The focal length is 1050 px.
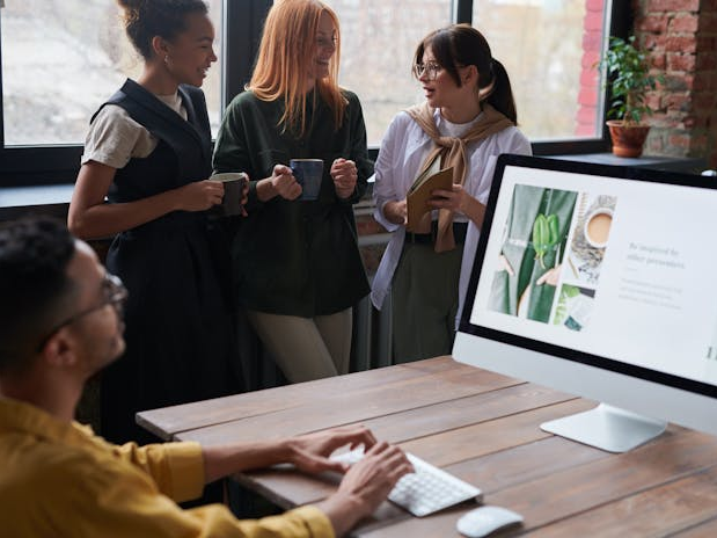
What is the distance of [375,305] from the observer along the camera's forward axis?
307 cm

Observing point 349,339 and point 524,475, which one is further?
point 349,339

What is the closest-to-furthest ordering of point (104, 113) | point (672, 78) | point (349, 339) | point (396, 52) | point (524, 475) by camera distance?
point (524, 475)
point (104, 113)
point (349, 339)
point (396, 52)
point (672, 78)

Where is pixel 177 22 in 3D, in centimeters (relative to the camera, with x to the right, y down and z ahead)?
(-43, -59, 252)

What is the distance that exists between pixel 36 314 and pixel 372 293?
73.2 inches

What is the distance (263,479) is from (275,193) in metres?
1.11

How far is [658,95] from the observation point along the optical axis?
4.44m

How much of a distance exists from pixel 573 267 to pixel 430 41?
1229 millimetres

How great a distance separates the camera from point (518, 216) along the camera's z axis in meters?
2.00

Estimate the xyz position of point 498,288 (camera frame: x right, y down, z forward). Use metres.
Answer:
(0.27, 0.04, 2.01)

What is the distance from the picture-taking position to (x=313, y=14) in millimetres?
2733

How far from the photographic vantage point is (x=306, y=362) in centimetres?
284

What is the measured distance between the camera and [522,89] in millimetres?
4196

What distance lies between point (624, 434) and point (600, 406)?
0.42 ft

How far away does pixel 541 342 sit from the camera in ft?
6.39

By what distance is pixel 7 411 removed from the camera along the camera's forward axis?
1.29 m

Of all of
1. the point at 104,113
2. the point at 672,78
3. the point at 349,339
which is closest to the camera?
the point at 104,113

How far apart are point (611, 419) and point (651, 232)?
0.37m

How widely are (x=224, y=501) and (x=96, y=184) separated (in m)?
0.83

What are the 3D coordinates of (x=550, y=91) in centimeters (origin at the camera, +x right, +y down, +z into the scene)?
(79, -73, 432)

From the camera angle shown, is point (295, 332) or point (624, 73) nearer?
point (295, 332)

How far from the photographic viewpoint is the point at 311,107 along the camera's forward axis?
2813 mm
